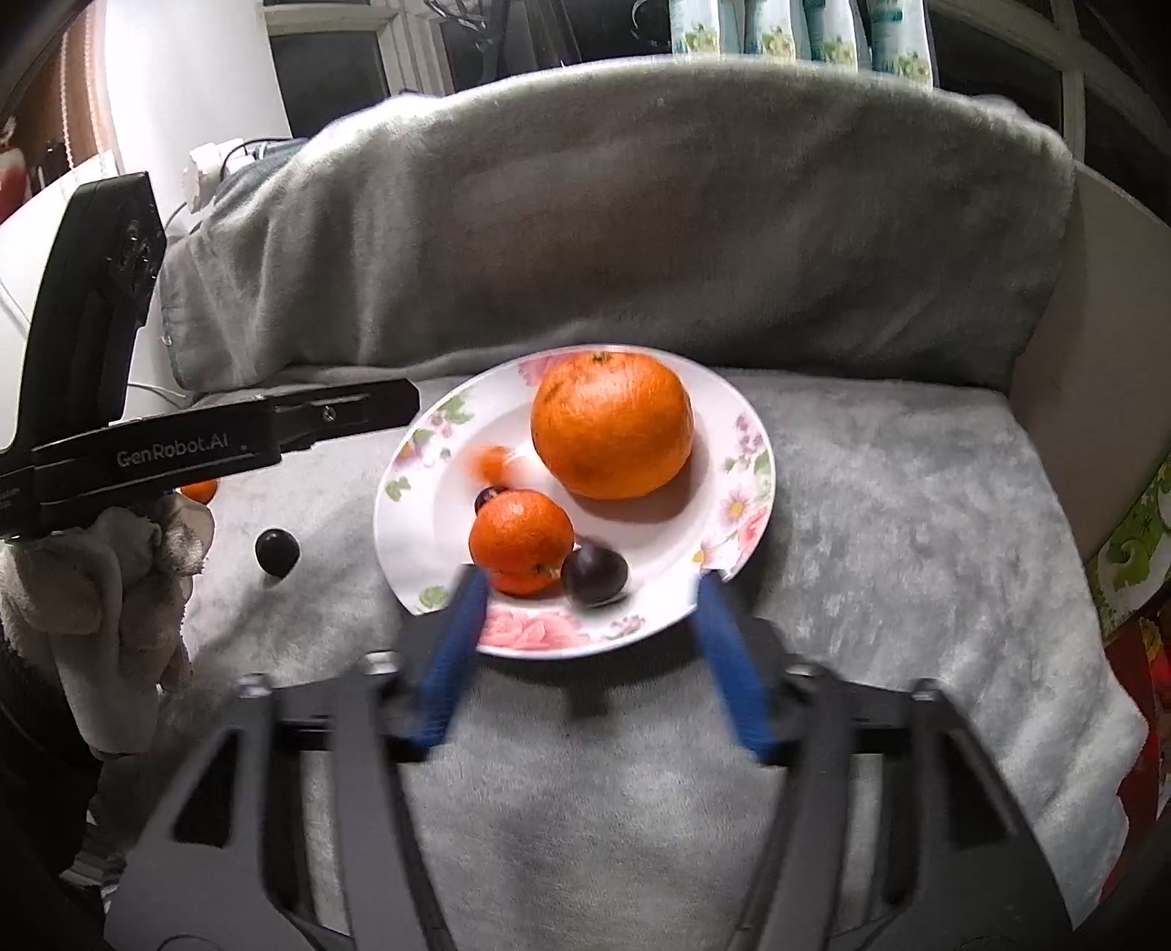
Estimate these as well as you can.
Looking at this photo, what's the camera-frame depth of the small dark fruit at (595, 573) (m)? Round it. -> It's about 0.15 m away.
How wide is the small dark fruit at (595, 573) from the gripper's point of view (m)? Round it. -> Around 0.02 m, I'd say.
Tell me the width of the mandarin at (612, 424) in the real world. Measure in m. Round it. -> 0.07 m, roughly.
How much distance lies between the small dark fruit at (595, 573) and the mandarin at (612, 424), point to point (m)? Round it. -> Best guess: 0.06 m.
